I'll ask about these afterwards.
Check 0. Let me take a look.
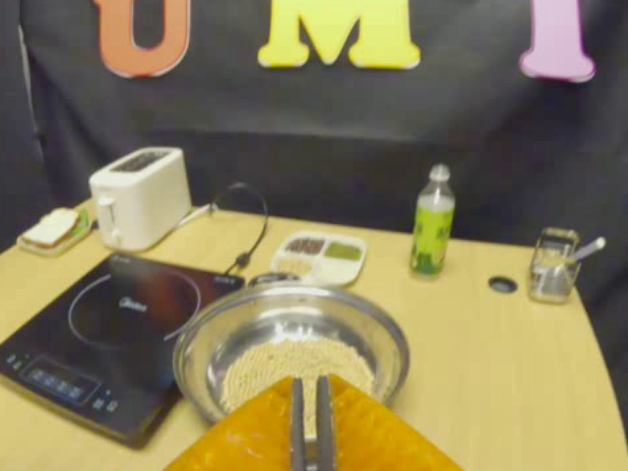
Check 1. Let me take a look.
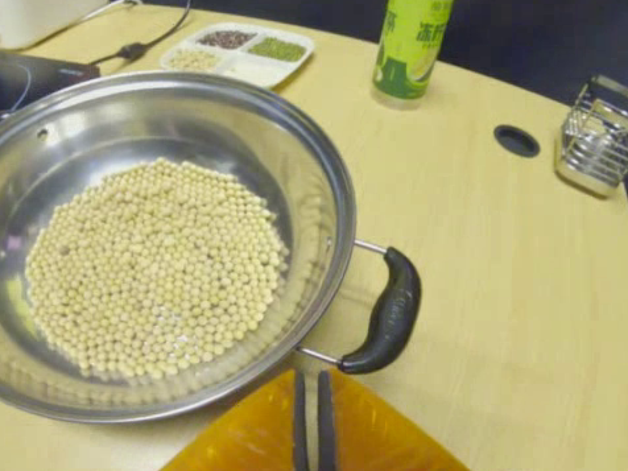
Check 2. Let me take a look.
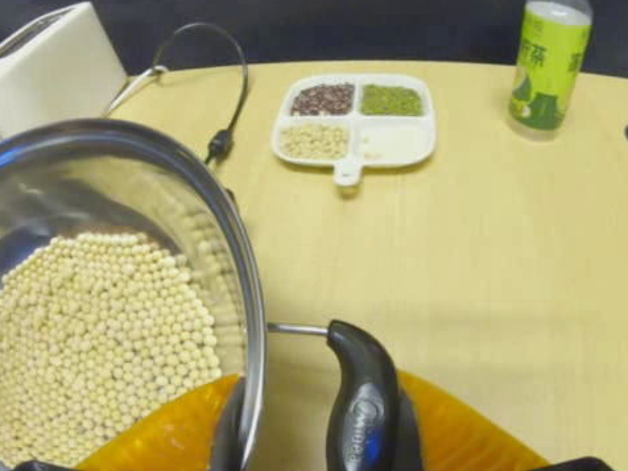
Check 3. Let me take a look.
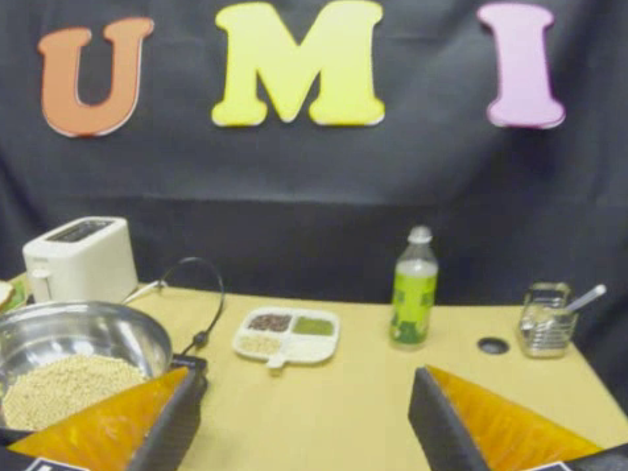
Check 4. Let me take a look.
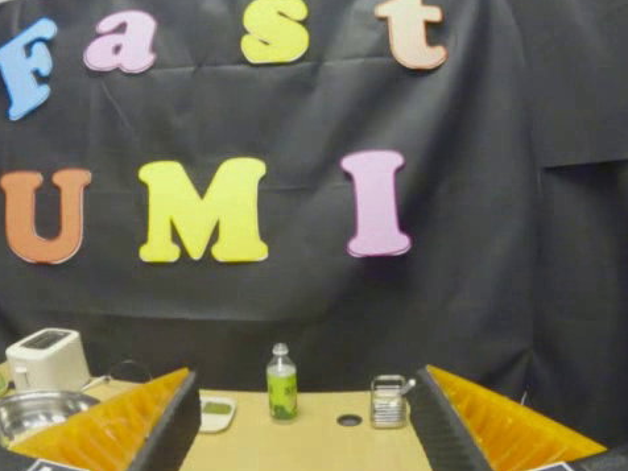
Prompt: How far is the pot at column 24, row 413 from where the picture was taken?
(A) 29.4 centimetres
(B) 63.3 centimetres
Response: (B)

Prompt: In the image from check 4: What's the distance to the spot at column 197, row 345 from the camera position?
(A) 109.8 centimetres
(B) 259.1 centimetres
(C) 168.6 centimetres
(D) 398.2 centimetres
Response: (A)

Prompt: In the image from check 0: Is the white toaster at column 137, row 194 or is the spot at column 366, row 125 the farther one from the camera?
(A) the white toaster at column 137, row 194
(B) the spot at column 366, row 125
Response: (B)

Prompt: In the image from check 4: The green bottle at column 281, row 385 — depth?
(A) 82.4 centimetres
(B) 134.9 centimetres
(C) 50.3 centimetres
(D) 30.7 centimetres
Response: (A)

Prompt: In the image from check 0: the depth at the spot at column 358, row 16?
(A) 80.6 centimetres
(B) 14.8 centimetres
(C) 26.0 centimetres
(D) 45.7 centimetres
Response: (A)

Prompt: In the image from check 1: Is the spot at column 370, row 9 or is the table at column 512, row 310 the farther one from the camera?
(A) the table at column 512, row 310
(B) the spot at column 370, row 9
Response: (B)

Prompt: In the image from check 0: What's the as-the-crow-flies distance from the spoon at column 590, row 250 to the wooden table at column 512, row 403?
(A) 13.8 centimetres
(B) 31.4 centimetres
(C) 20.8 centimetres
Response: (B)

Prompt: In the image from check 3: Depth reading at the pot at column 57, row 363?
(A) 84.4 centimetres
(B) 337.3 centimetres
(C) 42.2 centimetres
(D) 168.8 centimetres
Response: (C)

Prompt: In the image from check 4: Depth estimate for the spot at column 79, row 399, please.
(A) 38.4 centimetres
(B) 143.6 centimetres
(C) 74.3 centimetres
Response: (C)

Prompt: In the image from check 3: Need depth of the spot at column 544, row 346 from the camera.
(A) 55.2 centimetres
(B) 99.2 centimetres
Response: (A)

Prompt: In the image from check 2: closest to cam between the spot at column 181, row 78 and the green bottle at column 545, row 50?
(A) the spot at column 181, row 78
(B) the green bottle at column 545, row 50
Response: (B)

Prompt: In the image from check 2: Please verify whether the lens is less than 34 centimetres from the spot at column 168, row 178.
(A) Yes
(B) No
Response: (A)

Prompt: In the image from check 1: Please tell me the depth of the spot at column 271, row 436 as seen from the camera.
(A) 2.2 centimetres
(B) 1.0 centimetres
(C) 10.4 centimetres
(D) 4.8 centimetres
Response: (C)

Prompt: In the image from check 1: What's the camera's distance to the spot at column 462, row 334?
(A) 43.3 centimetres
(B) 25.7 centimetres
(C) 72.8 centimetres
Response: (B)

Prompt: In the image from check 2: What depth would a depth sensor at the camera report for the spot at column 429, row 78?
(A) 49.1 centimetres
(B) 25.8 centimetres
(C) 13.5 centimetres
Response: (A)

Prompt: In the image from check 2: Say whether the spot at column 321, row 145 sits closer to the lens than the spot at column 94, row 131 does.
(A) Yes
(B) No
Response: (B)

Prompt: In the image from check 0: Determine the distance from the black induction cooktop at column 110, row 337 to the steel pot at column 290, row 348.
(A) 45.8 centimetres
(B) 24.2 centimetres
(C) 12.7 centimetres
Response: (B)

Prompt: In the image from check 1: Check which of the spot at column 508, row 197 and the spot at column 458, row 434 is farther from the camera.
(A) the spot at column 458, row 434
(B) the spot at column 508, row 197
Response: (B)

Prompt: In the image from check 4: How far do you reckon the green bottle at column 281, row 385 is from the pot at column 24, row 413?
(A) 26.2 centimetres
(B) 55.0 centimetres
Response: (B)

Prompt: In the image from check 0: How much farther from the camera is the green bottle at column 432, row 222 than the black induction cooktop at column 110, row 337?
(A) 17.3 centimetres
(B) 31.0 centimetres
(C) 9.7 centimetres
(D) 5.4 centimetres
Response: (A)

